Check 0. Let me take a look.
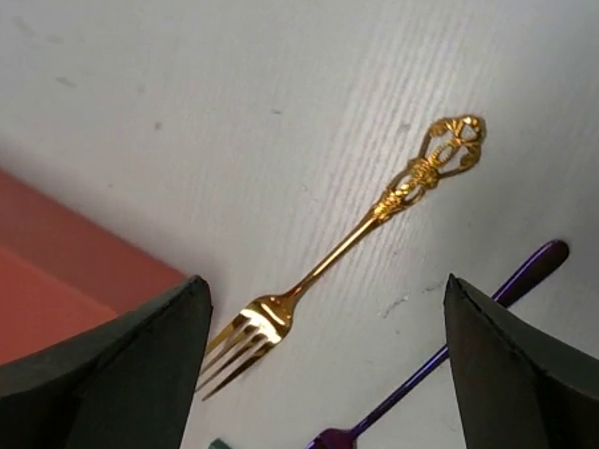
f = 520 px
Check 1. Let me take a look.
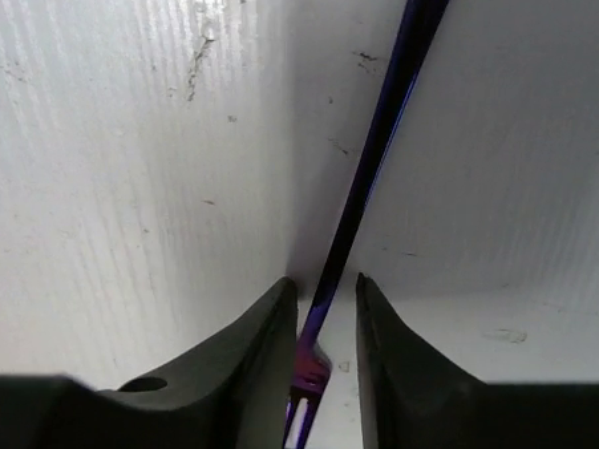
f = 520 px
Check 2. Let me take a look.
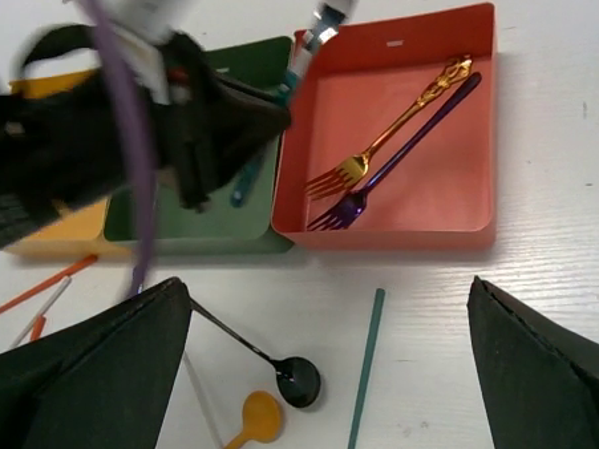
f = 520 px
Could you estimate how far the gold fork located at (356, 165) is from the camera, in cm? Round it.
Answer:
49 cm
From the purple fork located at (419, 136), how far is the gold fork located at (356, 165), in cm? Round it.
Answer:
6 cm
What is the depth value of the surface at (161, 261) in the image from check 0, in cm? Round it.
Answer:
31 cm
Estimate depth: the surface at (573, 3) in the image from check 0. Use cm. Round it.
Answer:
20 cm
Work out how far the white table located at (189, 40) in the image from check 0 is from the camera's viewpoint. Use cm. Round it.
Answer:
28 cm
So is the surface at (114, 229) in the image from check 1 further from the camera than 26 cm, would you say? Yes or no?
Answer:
no
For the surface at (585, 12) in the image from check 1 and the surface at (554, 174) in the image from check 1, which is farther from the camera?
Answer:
the surface at (554, 174) in the image from check 1
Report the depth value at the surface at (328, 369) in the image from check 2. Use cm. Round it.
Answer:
45 cm
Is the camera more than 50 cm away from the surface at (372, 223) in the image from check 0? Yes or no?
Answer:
no
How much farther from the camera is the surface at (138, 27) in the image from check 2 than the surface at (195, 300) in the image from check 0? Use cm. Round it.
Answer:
9 cm
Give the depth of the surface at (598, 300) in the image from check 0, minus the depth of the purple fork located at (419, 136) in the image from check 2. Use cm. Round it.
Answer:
-26 cm
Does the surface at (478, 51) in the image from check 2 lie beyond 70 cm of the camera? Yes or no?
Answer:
no
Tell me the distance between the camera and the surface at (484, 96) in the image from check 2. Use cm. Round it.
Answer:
46 cm
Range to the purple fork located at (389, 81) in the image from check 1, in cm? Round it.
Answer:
11 cm
